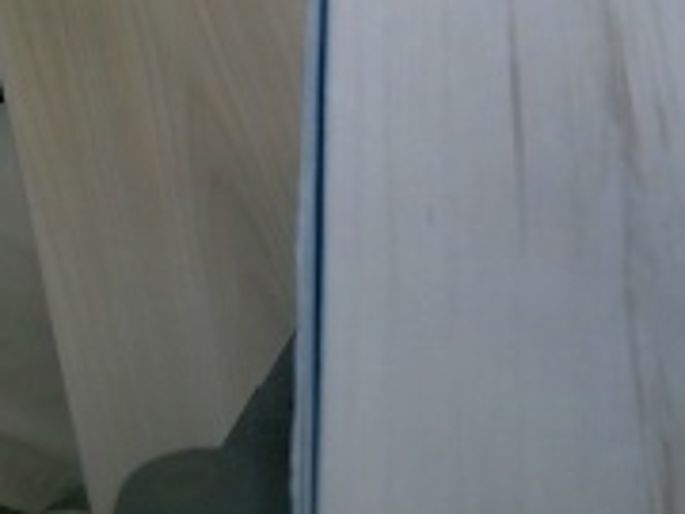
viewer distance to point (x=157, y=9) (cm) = 36
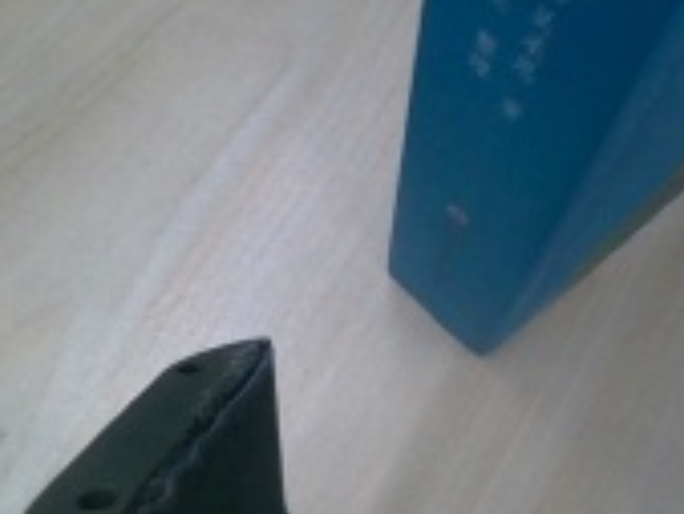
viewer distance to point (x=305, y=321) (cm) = 18
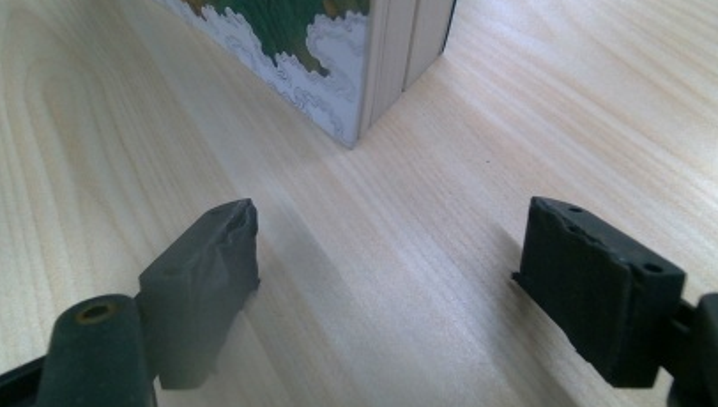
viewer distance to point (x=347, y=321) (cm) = 10
